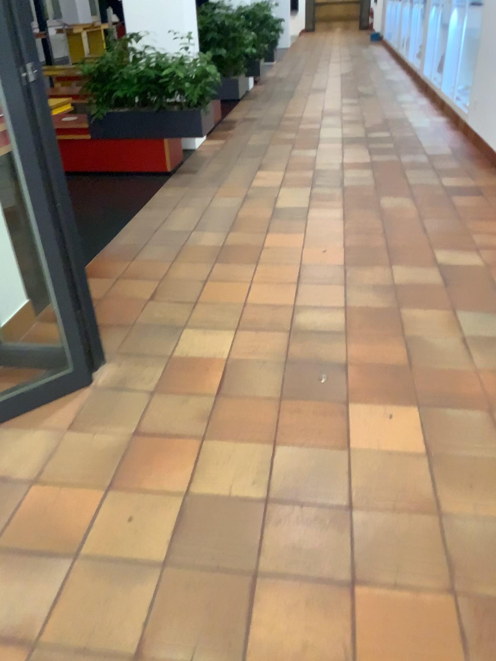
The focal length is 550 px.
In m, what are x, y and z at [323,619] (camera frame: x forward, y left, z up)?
(1.35, -0.19, -0.73)

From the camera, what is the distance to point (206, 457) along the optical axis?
6.09 feet

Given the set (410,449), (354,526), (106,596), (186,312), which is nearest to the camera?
(106,596)

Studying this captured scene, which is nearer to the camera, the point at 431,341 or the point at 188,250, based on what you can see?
the point at 431,341

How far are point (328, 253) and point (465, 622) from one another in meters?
2.29

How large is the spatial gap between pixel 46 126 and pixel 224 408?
118 cm

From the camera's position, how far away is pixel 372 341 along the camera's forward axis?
2.45 m

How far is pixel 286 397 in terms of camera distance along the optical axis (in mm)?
2119

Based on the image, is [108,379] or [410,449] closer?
[410,449]

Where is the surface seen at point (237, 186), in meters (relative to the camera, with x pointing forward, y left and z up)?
(4.58, 0.08, 1.15)

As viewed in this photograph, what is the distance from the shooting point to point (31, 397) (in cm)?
208

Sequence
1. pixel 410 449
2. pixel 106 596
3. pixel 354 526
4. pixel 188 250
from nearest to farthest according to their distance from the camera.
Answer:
pixel 106 596 < pixel 354 526 < pixel 410 449 < pixel 188 250

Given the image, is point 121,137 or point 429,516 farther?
point 121,137

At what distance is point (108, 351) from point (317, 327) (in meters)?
0.96

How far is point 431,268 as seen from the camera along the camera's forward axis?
121 inches

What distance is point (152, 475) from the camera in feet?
5.87

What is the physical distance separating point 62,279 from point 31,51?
735 millimetres

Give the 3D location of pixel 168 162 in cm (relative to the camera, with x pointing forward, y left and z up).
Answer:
(487, 70, 143)

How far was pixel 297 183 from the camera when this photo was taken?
4.57 m

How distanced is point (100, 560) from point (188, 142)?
3.99m

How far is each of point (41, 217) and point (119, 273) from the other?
1251 mm

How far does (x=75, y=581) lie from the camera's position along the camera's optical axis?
1467 mm

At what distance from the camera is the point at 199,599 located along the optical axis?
1402 mm
